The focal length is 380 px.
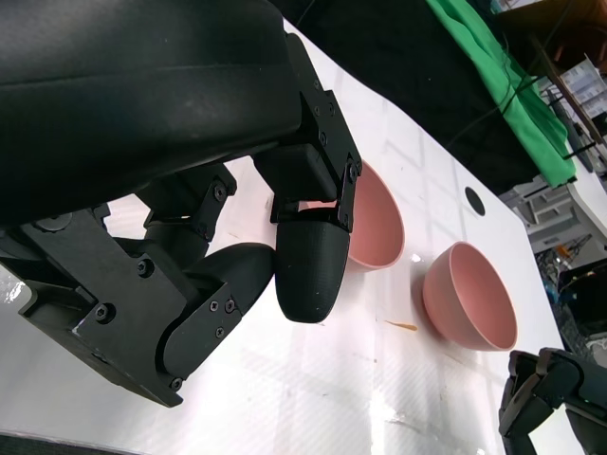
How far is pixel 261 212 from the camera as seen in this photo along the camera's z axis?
318mm

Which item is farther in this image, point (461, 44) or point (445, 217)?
point (461, 44)

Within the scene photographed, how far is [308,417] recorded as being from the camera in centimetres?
25.8

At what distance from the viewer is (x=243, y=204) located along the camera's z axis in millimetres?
307

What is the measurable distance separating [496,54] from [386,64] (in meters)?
0.281

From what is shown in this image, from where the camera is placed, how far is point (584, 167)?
1.491 m

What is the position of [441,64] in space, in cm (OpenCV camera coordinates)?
(28.3, -34.8, 79.8)

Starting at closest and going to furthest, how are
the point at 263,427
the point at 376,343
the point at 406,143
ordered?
1. the point at 263,427
2. the point at 376,343
3. the point at 406,143

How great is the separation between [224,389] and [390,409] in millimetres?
152

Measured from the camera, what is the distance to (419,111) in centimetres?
89.4

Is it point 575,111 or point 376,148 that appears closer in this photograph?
point 376,148

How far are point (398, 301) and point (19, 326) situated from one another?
1.013 feet

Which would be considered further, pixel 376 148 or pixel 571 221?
pixel 571 221

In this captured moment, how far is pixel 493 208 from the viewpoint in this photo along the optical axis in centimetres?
70.8

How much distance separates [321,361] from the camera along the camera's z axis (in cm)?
28.6

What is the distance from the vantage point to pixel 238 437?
0.223 metres

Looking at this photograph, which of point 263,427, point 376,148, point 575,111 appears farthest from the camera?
point 575,111

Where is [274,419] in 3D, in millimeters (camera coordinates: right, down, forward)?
(-22, 124, 242)

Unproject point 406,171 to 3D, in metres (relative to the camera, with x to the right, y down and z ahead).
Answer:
(0.138, -0.080, 0.530)

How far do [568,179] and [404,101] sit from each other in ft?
1.799

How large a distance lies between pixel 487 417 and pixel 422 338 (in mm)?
115

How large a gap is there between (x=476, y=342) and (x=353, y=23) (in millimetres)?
663

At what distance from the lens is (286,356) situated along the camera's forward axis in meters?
0.268
